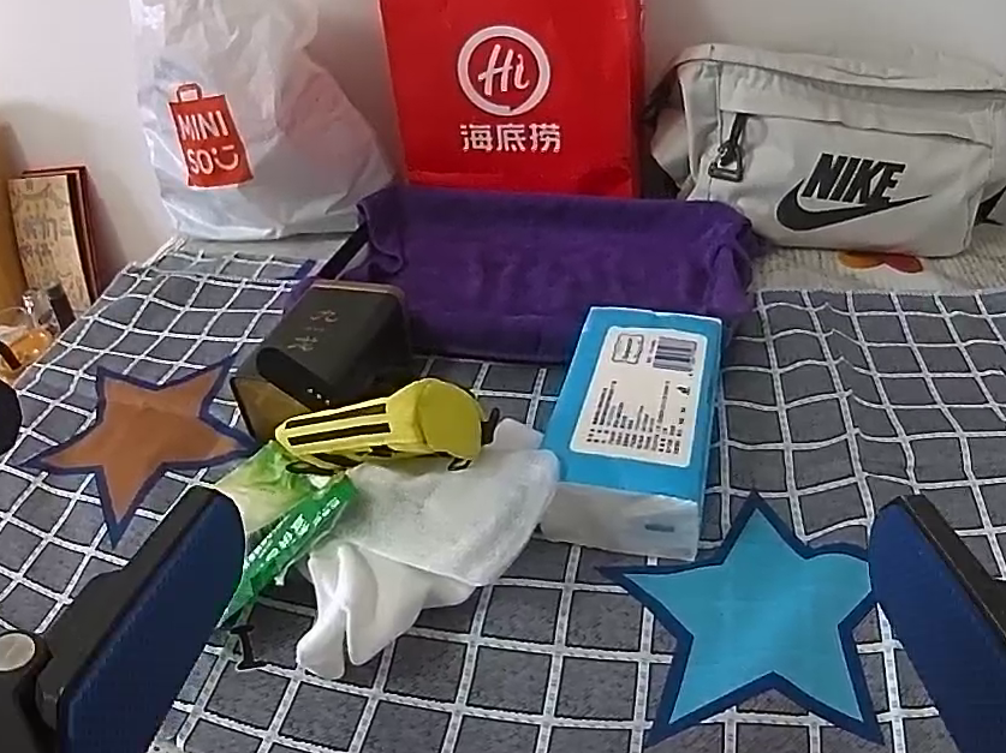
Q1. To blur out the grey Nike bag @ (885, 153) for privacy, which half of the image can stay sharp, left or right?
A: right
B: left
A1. B

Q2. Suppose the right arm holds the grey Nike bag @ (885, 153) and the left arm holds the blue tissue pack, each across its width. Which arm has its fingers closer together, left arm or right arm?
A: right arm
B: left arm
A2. B

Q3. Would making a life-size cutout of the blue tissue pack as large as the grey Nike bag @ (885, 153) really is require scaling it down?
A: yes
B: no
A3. B

